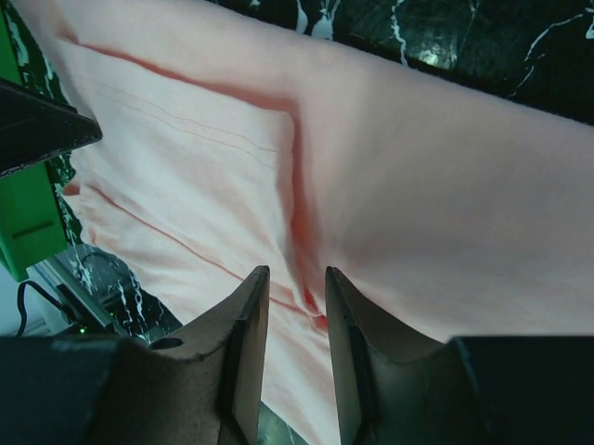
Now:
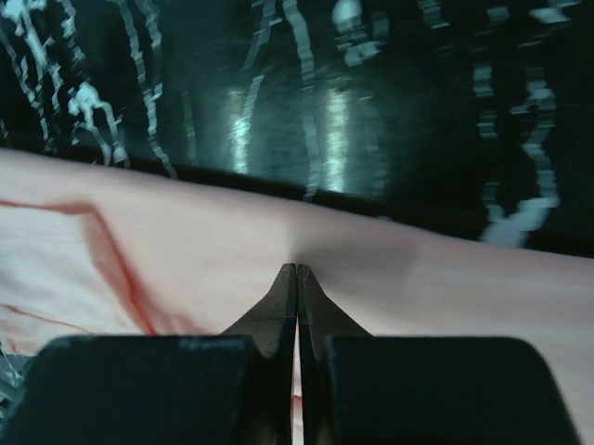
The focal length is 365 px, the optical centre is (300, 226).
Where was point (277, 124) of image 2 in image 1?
out of view
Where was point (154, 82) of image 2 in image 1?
out of view
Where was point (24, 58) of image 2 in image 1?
out of view
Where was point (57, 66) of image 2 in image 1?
out of view
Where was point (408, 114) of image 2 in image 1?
out of view
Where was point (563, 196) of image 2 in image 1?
out of view
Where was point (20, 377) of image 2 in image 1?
[85, 270]
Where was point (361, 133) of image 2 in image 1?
out of view
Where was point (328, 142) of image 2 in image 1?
out of view
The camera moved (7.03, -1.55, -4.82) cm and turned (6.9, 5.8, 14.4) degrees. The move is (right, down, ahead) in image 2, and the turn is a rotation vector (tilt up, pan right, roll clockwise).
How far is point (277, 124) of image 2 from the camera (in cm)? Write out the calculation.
Match in image 1: out of view, so can't triangulate
Depth ≈ 13.4 cm
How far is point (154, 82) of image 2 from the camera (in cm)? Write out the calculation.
Match in image 1: out of view, so can't triangulate
Depth ≈ 15.2 cm
